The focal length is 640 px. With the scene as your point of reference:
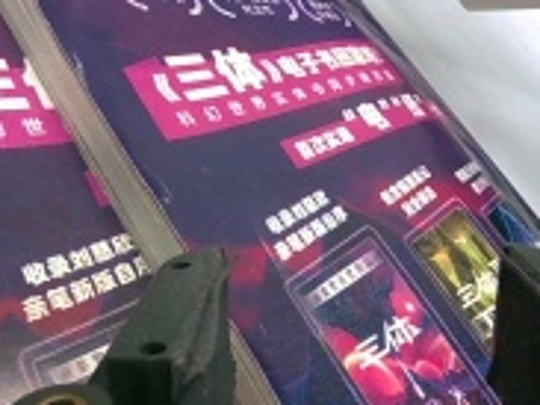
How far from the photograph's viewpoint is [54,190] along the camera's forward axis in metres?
0.138

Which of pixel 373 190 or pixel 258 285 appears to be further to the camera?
pixel 373 190

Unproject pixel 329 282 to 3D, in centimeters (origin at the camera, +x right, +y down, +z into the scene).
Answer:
(1.4, 1.9, 15.3)

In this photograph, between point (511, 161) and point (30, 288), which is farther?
point (511, 161)

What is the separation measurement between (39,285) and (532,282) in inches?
3.44

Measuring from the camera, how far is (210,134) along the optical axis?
16.5 centimetres

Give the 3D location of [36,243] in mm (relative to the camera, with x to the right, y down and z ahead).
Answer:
(-45, 8, 127)

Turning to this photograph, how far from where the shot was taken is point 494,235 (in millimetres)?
206

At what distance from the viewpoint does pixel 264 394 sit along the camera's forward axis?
12.4 cm

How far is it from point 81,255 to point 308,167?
0.231 feet

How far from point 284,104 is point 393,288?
0.211ft

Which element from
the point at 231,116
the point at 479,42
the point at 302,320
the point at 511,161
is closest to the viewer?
the point at 302,320

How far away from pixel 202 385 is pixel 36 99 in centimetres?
9.9

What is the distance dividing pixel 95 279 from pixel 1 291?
18mm

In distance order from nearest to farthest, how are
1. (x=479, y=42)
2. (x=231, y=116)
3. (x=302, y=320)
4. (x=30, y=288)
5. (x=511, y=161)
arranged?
(x=30, y=288) < (x=302, y=320) < (x=231, y=116) < (x=511, y=161) < (x=479, y=42)

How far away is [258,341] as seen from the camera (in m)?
0.132

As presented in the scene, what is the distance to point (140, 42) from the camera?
6.83 inches

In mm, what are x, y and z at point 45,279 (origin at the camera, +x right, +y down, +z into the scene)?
(-42, 15, 123)

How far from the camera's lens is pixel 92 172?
5.76 inches

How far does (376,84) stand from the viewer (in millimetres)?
229

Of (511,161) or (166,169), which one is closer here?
(166,169)

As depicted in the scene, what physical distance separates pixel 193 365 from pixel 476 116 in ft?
0.881

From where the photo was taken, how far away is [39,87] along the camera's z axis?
155mm
